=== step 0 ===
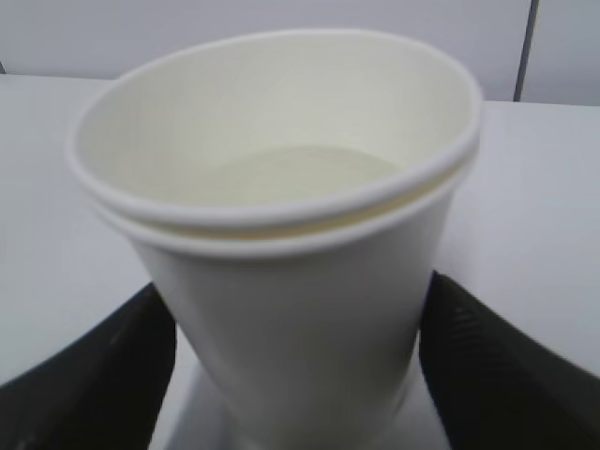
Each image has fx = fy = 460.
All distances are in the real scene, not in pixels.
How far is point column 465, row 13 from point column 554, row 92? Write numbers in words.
Seven centimetres.

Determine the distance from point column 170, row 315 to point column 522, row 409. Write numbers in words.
Eight centimetres.

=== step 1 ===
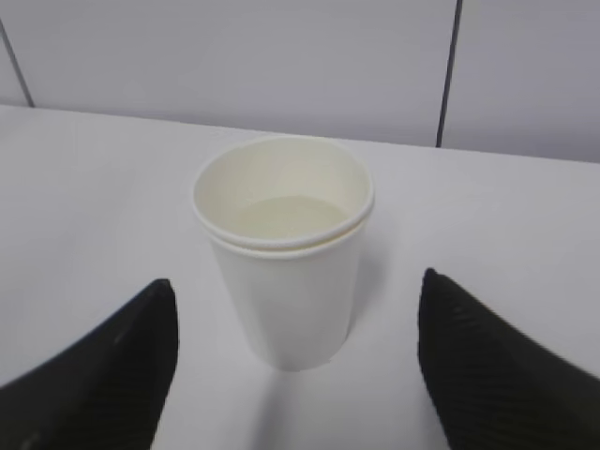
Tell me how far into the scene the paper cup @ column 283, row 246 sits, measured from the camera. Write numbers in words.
Sixteen centimetres.

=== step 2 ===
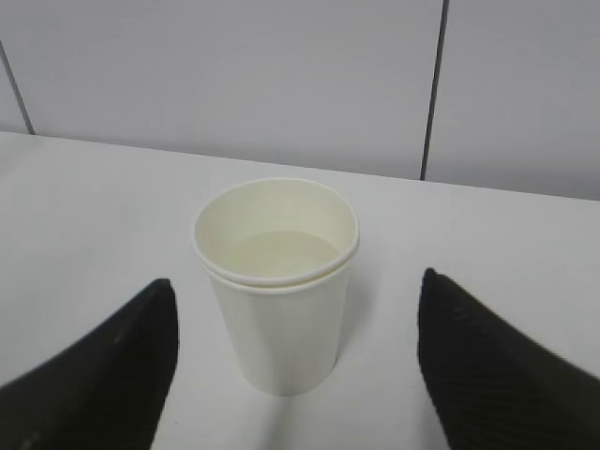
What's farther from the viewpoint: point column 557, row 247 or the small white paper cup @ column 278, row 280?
Point column 557, row 247.

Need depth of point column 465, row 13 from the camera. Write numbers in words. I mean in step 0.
Twenty-six centimetres.

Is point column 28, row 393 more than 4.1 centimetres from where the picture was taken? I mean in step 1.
Yes.

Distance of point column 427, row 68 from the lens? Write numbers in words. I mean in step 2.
Thirty-five centimetres.

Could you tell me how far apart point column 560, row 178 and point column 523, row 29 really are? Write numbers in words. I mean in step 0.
Ten centimetres.

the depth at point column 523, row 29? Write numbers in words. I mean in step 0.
Twenty-five centimetres.

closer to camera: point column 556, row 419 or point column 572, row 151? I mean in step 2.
Point column 556, row 419.

